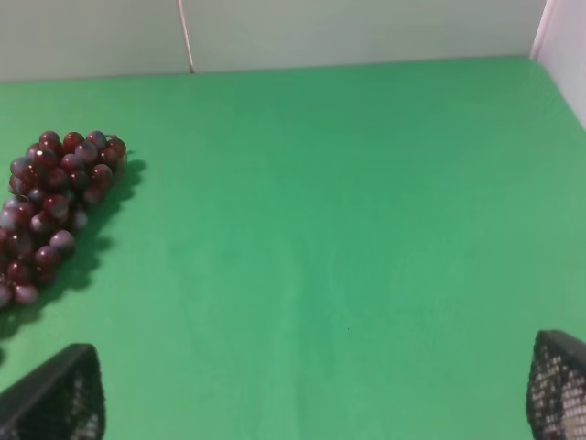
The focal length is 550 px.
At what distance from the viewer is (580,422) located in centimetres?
10.1

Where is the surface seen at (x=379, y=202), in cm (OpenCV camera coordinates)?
(8.2, -2.0, 51.0)

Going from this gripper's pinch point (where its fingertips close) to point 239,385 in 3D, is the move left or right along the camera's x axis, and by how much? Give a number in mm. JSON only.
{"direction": "left", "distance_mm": 41}

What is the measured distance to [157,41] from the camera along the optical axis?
0.63m

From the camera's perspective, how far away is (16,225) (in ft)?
1.40

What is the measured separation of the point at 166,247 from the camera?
47.5cm

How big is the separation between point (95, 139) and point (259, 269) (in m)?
0.20

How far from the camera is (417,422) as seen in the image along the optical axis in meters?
0.37

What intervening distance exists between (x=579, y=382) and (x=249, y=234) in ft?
1.29

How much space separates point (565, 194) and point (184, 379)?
14.76 inches

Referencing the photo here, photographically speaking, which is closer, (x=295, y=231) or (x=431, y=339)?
(x=431, y=339)

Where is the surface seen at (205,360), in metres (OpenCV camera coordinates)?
(-0.062, 0.098, 0.399)

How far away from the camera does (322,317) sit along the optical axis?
16.68 inches

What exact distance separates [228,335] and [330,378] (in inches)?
3.25

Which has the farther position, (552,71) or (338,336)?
(552,71)

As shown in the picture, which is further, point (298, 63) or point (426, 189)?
point (298, 63)

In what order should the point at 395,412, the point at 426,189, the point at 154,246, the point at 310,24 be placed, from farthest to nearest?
1. the point at 310,24
2. the point at 426,189
3. the point at 154,246
4. the point at 395,412

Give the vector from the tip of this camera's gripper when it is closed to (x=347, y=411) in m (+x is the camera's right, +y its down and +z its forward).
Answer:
(0.033, 0.095, 0.252)

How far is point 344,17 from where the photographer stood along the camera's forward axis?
2.071ft

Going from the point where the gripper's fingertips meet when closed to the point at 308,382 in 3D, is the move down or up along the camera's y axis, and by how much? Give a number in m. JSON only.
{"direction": "down", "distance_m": 0.080}

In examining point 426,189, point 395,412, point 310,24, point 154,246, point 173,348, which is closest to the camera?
point 395,412

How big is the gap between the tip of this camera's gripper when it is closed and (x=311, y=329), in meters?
0.30

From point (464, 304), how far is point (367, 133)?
0.743 ft

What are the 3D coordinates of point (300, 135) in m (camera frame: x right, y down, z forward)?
(0.010, -0.094, 0.583)

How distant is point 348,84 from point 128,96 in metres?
0.25

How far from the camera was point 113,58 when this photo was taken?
643 mm

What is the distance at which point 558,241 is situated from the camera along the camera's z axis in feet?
1.55
